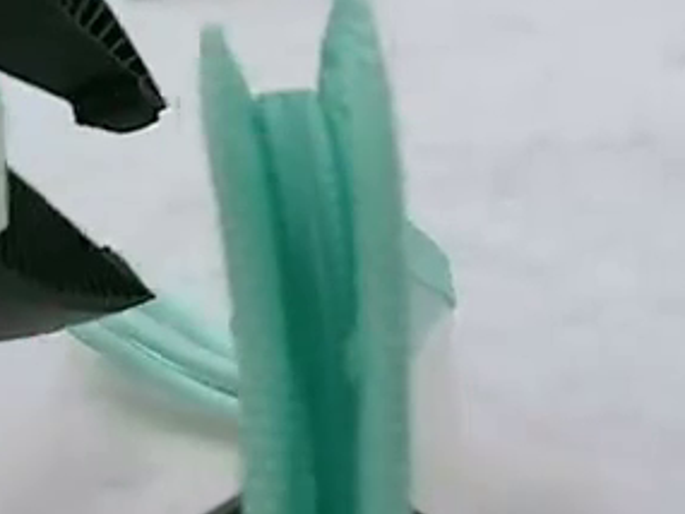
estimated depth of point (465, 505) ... 23.0 cm.
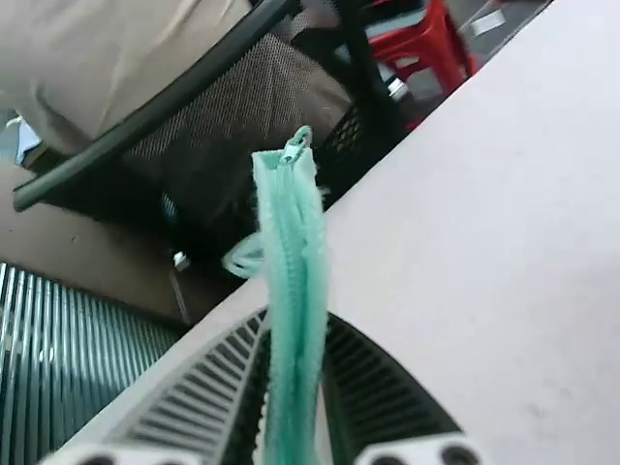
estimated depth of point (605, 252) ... 30.6 cm.
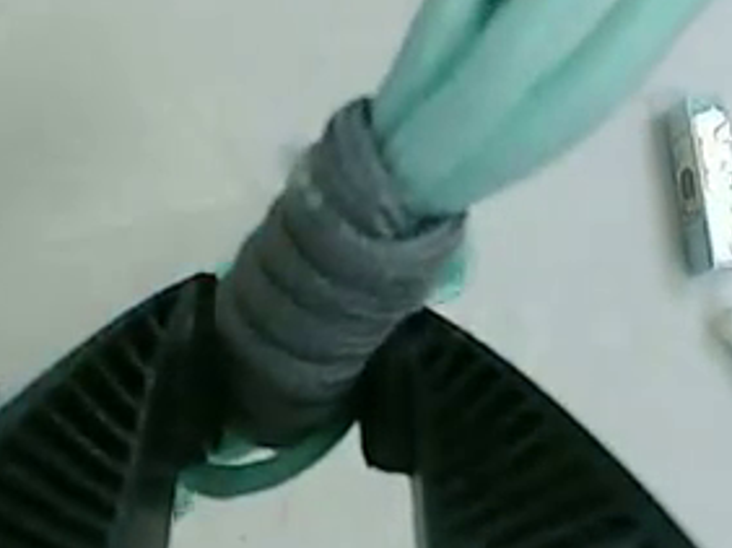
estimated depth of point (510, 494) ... 10.3 cm.
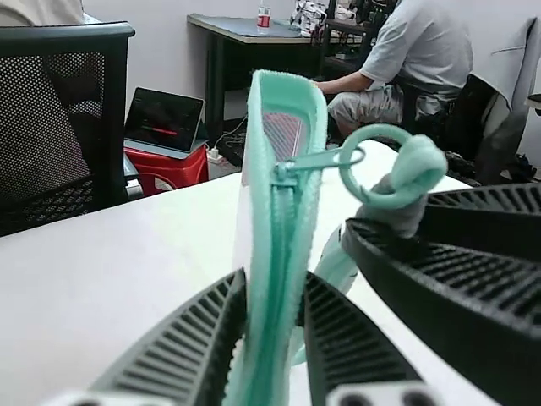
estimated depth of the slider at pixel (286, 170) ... 11.3 cm.
